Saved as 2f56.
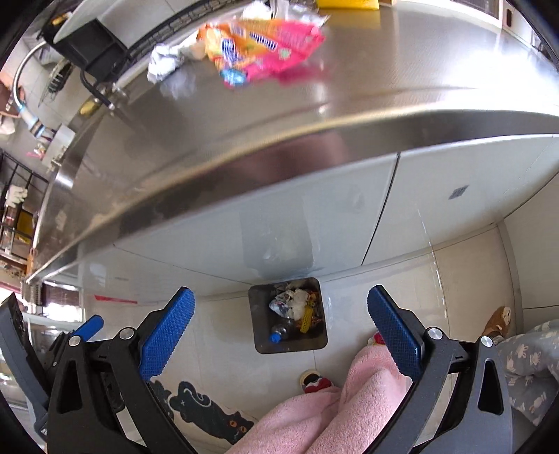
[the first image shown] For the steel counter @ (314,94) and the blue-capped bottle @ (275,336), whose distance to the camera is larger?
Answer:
the blue-capped bottle
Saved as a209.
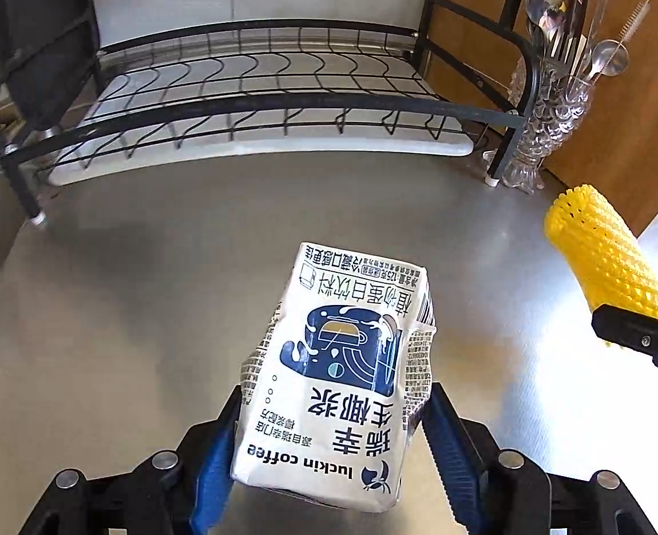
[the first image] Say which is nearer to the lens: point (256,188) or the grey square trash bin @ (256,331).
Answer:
point (256,188)
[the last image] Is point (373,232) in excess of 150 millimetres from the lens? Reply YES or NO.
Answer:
YES
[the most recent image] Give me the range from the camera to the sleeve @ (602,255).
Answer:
136 millimetres
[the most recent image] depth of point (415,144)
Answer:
261 millimetres
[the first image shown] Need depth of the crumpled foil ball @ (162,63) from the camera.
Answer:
196 millimetres
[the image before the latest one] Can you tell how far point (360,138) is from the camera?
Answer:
108 millimetres
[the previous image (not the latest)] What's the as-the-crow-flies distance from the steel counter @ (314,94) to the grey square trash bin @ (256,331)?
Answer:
576 millimetres
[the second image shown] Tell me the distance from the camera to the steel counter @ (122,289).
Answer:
193 millimetres
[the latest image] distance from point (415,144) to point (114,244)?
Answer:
235 millimetres
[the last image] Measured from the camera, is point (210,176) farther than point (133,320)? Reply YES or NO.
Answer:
YES
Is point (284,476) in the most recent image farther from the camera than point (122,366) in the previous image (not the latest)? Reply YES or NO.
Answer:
YES
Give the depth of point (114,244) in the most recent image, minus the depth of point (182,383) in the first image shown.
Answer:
-650 millimetres
